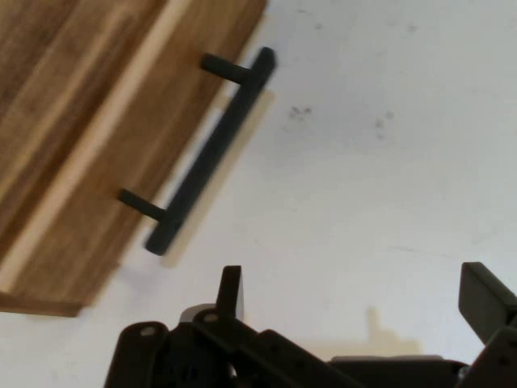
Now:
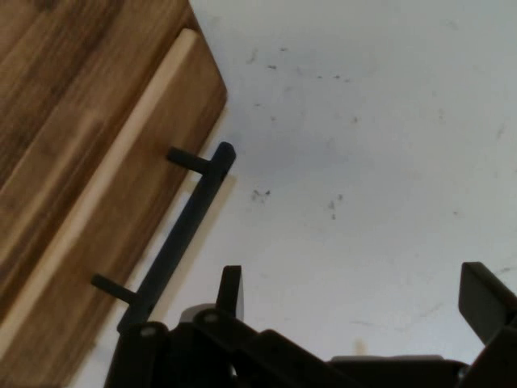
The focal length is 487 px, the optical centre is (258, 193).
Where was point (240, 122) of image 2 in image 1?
[281, 31]
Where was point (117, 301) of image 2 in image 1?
[144, 217]
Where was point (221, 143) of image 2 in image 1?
[263, 49]
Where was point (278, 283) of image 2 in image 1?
[315, 210]
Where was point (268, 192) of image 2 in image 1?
[308, 110]
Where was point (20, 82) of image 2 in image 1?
out of view
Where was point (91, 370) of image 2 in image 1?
[116, 288]
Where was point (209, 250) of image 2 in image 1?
[242, 171]
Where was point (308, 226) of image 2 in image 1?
[351, 151]
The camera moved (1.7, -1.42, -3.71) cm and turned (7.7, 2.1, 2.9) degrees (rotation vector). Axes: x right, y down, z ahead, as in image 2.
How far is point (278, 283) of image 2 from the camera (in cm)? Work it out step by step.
In image 1: (315, 210)
Lens distortion: small
Without the rotation = (315, 210) rotated by (-7.7, -2.1, -2.9) degrees = (300, 274)
Parallax in x = 300 − 278 = 22 px
Pixels from centre = 300 − 258 = 42 px
Depth = (focal length × move right − pixels from centre × move ahead) ÷ parallax = (487 × 1.7 − 42 × (-3.71)) ÷ 22 = (827.9 − (-155.82)) ÷ 22 = 983.72 ÷ 22 = 44.7 cm
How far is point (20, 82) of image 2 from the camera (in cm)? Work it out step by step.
In image 1: out of view, so can't triangulate
Estimated depth ≈ 40.2 cm
